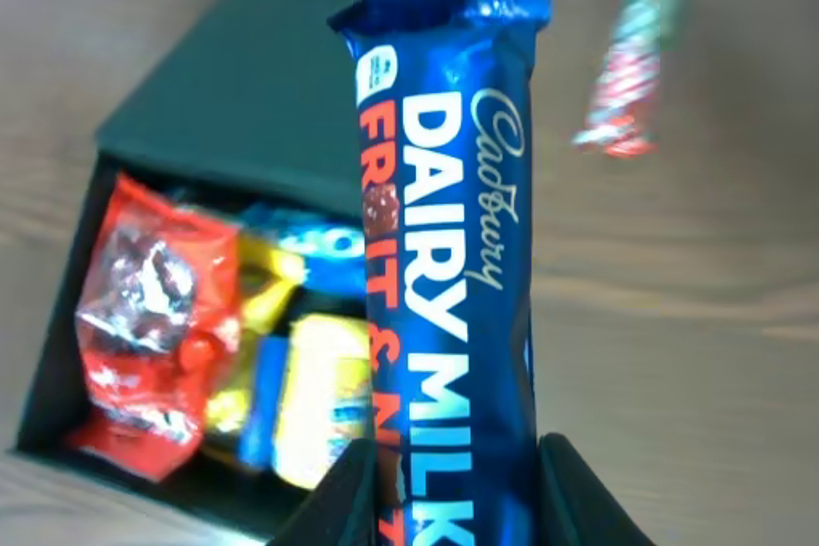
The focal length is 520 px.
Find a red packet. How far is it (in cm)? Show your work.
Pixel: (159, 302)
Endpoints: (114, 460), (193, 213)
Size in pixels = √((193 − 114)² + (460 − 213)²) = 259 px
True size ≈ 13.9 cm
Depth = focal length × true size / size in pixels = 520 × 13.9 / 259 = 27.9 cm
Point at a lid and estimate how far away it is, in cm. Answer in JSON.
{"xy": [238, 119], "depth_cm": 29.7}
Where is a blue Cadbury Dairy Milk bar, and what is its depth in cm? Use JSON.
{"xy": [442, 50], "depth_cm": 8.3}
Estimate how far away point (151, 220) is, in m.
0.286
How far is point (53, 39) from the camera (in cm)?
41.2
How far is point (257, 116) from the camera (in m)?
0.298
